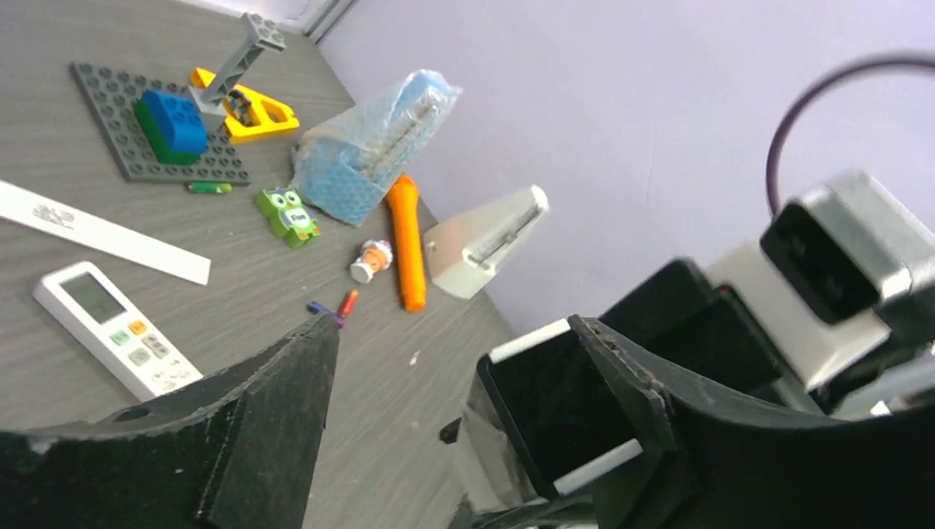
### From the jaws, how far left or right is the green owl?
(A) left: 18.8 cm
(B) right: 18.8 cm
(A)

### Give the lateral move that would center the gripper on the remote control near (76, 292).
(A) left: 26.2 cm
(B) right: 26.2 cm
(A)

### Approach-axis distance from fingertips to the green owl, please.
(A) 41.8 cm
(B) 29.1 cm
(B)

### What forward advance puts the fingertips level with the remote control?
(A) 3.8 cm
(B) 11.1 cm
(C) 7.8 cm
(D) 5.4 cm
(B)

